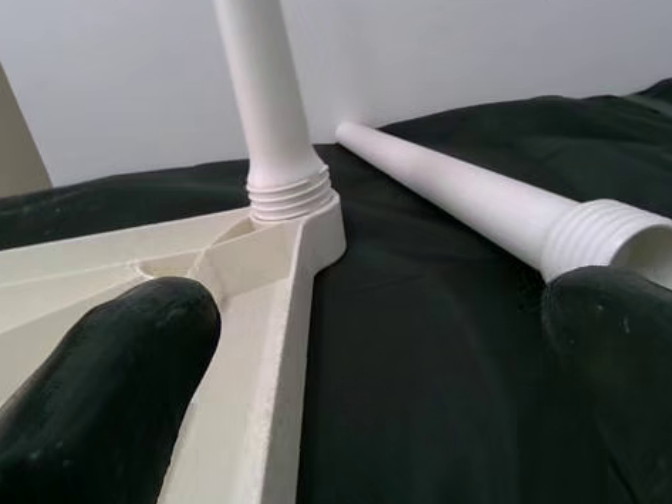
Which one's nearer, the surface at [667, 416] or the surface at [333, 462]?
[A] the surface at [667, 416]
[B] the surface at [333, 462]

A

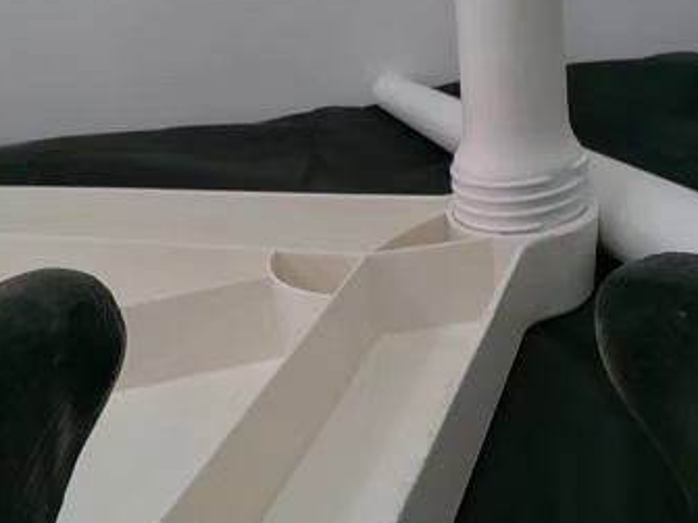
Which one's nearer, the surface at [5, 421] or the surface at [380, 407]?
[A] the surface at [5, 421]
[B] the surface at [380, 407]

A

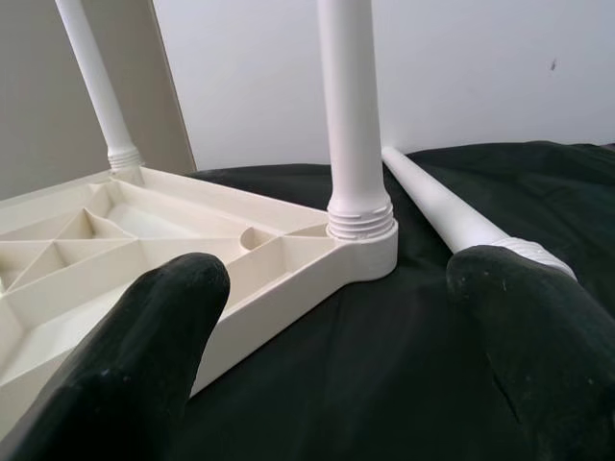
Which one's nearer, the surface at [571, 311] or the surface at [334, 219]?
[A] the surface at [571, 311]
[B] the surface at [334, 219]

A

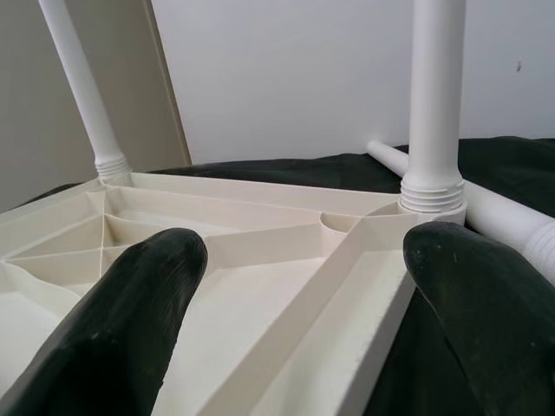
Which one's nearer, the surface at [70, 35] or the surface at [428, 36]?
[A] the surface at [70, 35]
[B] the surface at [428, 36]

B

